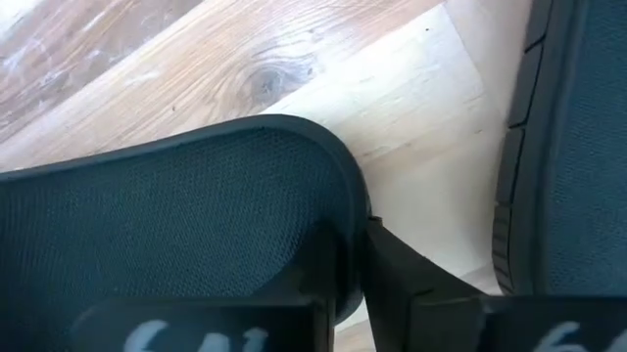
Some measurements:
Q1. How far does the surface at (391, 154) lie from the point of view of this shot? Tell me briefly.
A1. Roughly 9.1 cm.

Q2. Of the two, the surface at (165, 117) and the surface at (593, 46), which one is farther back? Tell me briefly.
A2. That would be the surface at (165, 117).

Q3. Please report the distance between the lens and the surface at (324, 300). Tell me briefly.
A3. The surface at (324, 300) sits about 6.1 cm away.

